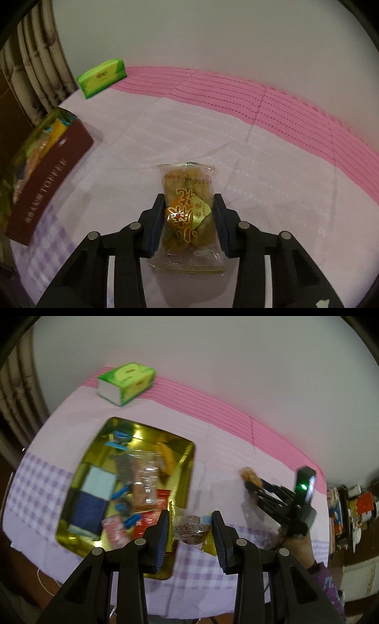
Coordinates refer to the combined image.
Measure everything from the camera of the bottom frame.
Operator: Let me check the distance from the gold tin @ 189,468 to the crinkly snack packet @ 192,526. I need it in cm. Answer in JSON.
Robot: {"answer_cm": 15.2}
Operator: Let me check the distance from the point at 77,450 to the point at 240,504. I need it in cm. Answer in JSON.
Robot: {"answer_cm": 37.1}
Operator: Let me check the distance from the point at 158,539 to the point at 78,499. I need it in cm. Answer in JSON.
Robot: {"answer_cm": 19.2}
